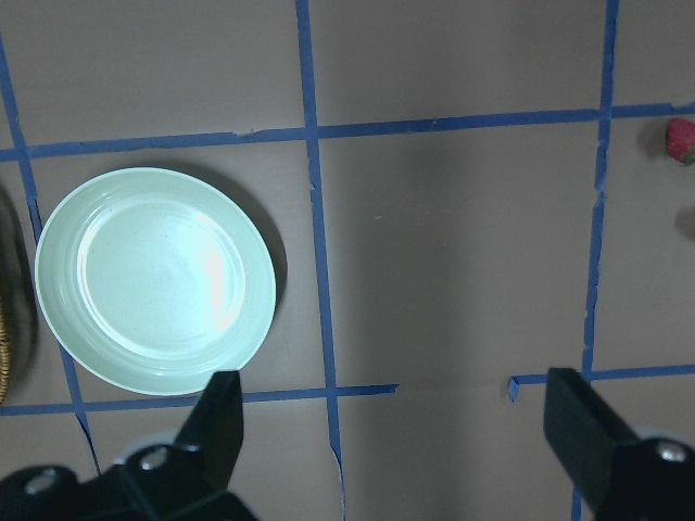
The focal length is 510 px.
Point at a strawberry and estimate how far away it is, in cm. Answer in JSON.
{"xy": [674, 135], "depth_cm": 40.0}
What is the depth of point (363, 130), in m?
0.41
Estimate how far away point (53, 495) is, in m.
0.09
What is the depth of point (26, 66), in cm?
39.7
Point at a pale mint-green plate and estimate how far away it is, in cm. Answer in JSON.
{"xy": [155, 277], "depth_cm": 43.8}
